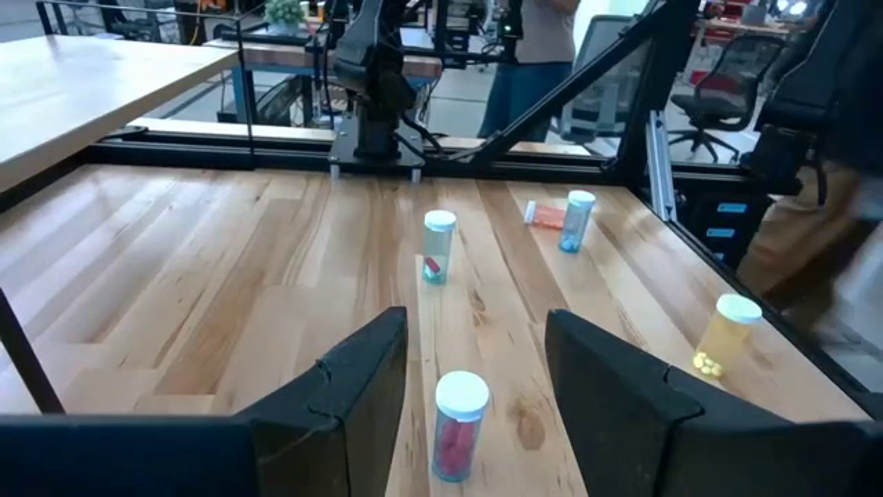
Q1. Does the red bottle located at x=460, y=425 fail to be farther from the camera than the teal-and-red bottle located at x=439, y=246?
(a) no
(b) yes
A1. (b) yes

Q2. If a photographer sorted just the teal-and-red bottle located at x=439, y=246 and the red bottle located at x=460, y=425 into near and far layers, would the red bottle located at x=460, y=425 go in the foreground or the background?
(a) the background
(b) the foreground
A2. (b) the foreground

